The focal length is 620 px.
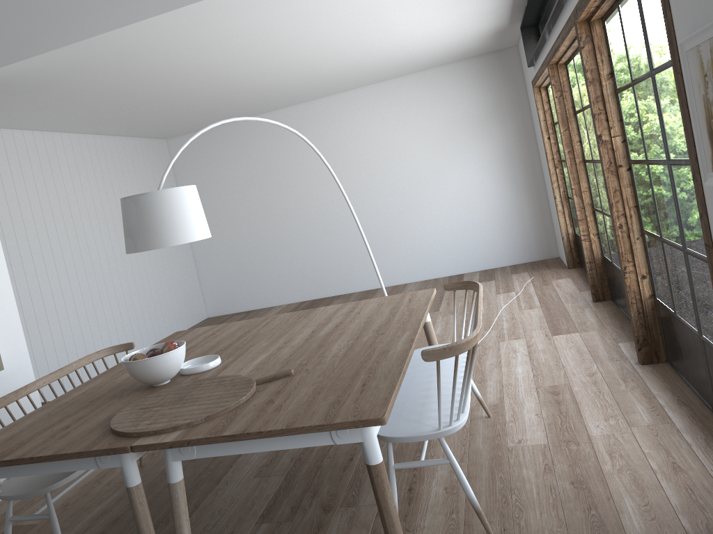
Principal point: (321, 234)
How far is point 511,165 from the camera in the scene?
8209 mm

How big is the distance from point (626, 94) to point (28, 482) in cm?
372

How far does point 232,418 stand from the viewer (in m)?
2.25

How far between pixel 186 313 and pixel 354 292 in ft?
8.13

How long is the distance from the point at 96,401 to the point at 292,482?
1133 millimetres

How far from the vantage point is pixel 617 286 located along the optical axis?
5087 millimetres

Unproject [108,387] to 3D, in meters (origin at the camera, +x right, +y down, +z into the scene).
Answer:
(-1.08, 0.79, 3.15)

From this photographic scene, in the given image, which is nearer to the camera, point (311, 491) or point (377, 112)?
point (311, 491)

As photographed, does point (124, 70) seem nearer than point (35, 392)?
No

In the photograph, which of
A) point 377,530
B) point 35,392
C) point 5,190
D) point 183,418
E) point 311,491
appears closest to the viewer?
point 183,418

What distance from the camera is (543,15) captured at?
6060 millimetres

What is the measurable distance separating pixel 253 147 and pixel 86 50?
4788 mm

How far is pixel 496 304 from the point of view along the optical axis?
20.6 ft

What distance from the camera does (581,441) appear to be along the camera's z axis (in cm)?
306

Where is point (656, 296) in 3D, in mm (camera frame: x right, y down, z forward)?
(2048, 381, 3749)

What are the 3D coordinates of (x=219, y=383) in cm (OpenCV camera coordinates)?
(-44, 65, 269)

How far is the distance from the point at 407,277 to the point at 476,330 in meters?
6.30

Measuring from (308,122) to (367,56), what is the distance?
90.3 inches

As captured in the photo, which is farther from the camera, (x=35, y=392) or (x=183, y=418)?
(x=35, y=392)

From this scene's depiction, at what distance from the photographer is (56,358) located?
635 cm

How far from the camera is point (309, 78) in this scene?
721 cm

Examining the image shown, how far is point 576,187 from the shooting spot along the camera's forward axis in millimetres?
5500

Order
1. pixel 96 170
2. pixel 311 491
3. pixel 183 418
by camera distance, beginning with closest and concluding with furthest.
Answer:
pixel 183 418
pixel 311 491
pixel 96 170
